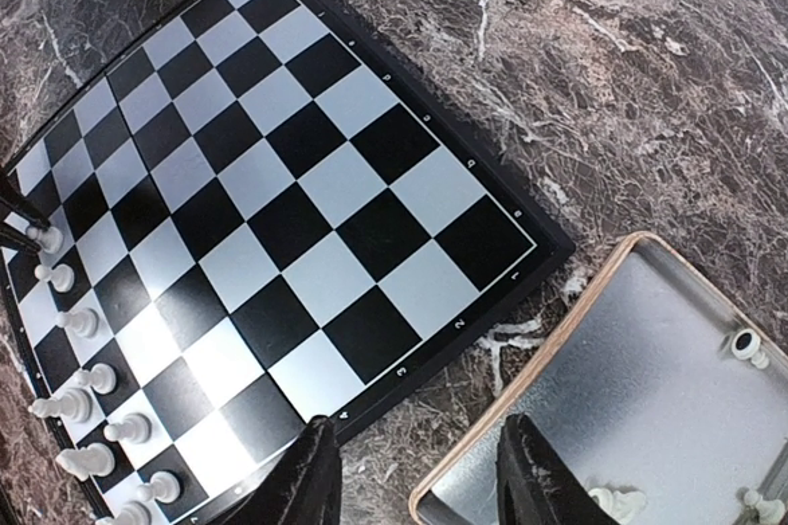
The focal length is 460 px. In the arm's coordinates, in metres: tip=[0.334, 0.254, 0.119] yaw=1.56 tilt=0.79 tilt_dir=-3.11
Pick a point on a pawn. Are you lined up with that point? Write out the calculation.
Pawn: pixel (61, 275)
Where the gripper would land if lowered straight down: (431, 399)
Offset right in the image ~ -0.202 m
Offset up in the image ~ 0.048 m
Image right, in the arm's axes = (cos(yaw), sin(yaw)) = (cos(1.56), sin(1.56)) = (0.011, 1.000)
Image up, in the arm's axes = (-sin(yaw), cos(yaw)) = (-1.000, 0.011)
Move = offset right * image right + offset up * image up = -0.202 * (0.011, 1.000) + 0.048 * (-1.000, 0.011) = (-0.050, -0.201) m
Goal = tip + move = (0.334, 0.254) + (-0.050, -0.201) = (0.284, 0.053) m
Distance to move = sqrt((-0.050)**2 + (-0.201)**2) = 0.207 m
Lined up (within 0.02 m)? 0.207 >= 0.02, so no
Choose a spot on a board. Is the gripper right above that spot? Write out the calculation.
Board: pixel (293, 236)
Where the gripper would land if lowered straight down: (431, 399)
Offset right in the image ~ -0.063 m
Offset up in the image ~ 0.072 m
Image right, in the arm's axes = (cos(yaw), sin(yaw)) = (cos(1.56), sin(1.56)) = (0.011, 1.000)
Image up, in the arm's axes = (-sin(yaw), cos(yaw)) = (-1.000, 0.011)
Move = offset right * image right + offset up * image up = -0.063 * (0.011, 1.000) + 0.072 * (-1.000, 0.011) = (-0.073, -0.062) m
Goal = tip + move = (0.334, 0.254) + (-0.073, -0.062) = (0.261, 0.192) m
Distance to move = sqrt((-0.073)**2 + (-0.062)**2) = 0.096 m
Lined up (within 0.02 m)? 0.096 >= 0.02, so no
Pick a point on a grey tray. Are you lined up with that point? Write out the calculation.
Grey tray: pixel (639, 394)
Where the gripper would land if lowered straight down: (431, 399)
Offset right in the image ~ 0.098 m
Offset up in the image ~ -0.005 m
Image right, in the arm's axes = (cos(yaw), sin(yaw)) = (cos(1.56), sin(1.56)) = (0.011, 1.000)
Image up, in the arm's axes = (-sin(yaw), cos(yaw)) = (-1.000, 0.011)
Move = offset right * image right + offset up * image up = 0.098 * (0.011, 1.000) + (-0.005) * (-1.000, 0.011) = (0.006, 0.098) m
Goal = tip + move = (0.334, 0.254) + (0.006, 0.098) = (0.340, 0.352) m
Distance to move = sqrt(0.006**2 + 0.098**2) = 0.098 m
Lined up (within 0.02 m)? 0.098 >= 0.02, so no
